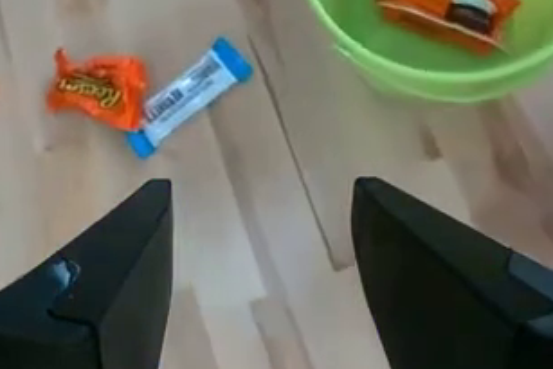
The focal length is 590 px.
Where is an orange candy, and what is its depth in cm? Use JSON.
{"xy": [99, 85], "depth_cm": 40.6}
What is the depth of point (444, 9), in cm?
35.6
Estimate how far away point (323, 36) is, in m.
0.399
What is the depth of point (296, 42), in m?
0.402
